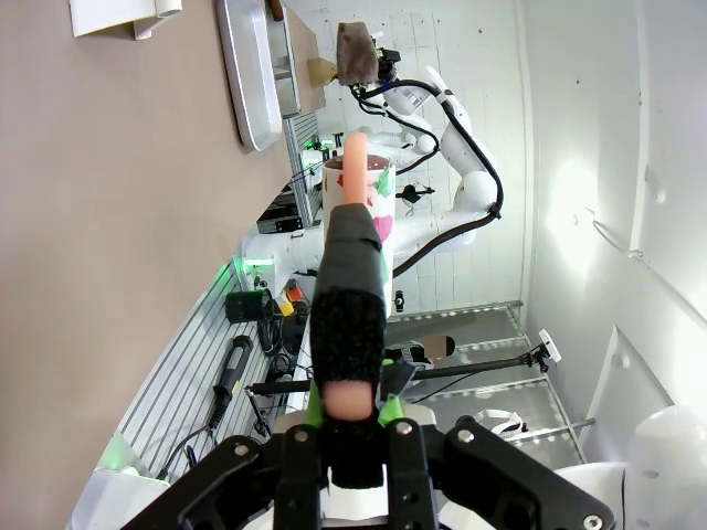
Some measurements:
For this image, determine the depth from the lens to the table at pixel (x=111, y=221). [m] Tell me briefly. Roughly 0.3m from the viewpoint.
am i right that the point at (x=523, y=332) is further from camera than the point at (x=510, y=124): yes
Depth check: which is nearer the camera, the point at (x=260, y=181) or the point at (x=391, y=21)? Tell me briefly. The point at (x=260, y=181) is closer to the camera.
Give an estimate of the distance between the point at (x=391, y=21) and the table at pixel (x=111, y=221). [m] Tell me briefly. I'd say 4.1m.
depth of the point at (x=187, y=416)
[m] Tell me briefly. Maybe 0.7m.
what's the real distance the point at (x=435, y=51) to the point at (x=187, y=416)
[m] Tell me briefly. It comes to 4.1m.
